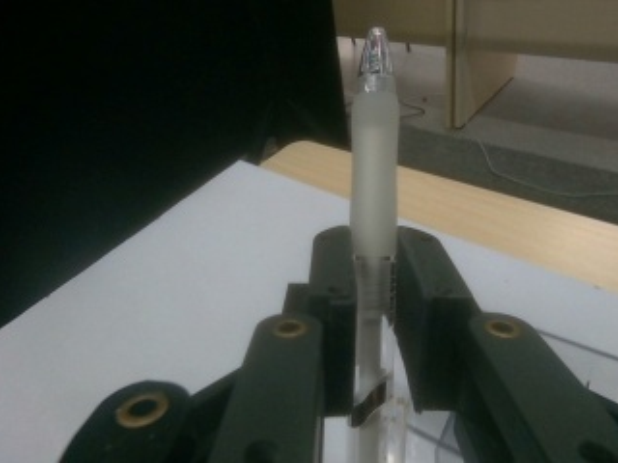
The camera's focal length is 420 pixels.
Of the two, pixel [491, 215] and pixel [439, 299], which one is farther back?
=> Pixel [491, 215]
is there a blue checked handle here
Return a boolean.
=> False
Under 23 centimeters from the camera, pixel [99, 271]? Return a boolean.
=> False
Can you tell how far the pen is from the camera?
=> Roughly 8 centimeters
